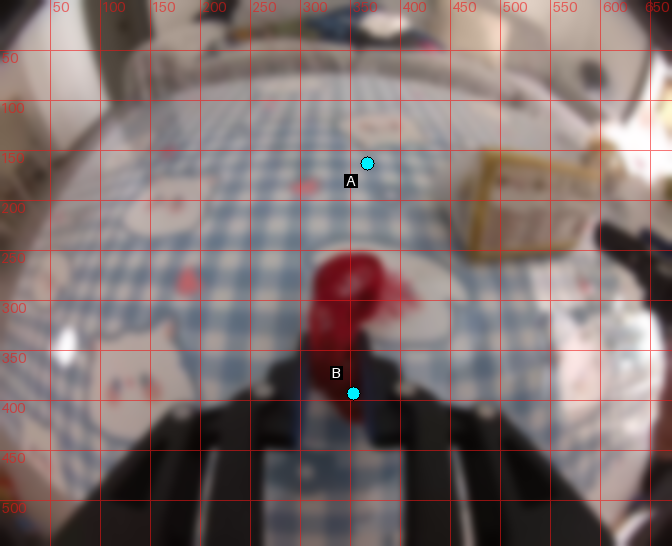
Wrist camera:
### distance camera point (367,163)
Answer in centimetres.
22.8

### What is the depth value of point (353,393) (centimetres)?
10.0

